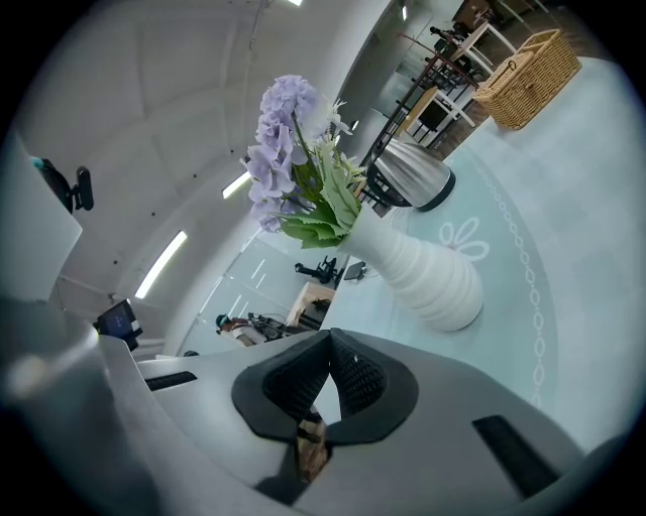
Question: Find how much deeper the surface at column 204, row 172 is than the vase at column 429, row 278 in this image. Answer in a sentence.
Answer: Depth-wise, the surface at column 204, row 172 exceeds the vase at column 429, row 278 by 214.2 centimetres.

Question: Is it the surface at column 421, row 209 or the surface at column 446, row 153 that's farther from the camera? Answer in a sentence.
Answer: Of the surface at column 421, row 209 and the surface at column 446, row 153, the one farther from the camera is the surface at column 446, row 153.

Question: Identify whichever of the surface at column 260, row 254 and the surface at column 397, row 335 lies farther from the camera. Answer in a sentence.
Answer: Between the surface at column 260, row 254 and the surface at column 397, row 335, the more distant from the lens is the surface at column 260, row 254.

